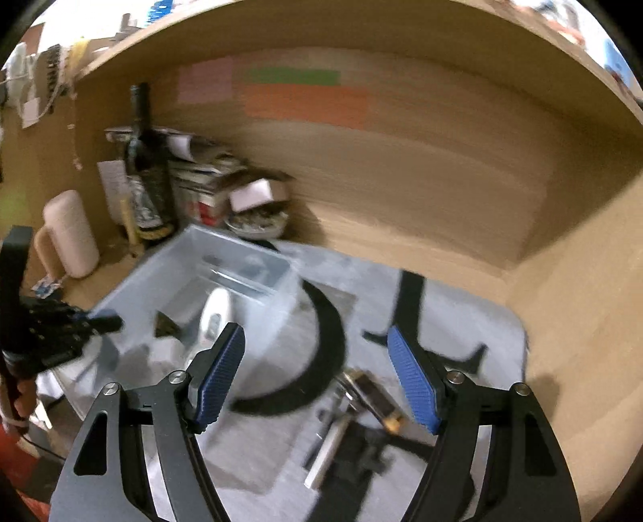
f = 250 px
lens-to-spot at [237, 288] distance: 13 in.
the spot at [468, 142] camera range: 11 in.
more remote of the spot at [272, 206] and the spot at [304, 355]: The spot at [272, 206].
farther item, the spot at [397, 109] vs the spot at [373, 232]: The spot at [373, 232].
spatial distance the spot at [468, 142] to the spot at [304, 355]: 14 in.
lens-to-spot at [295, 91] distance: 13 in.
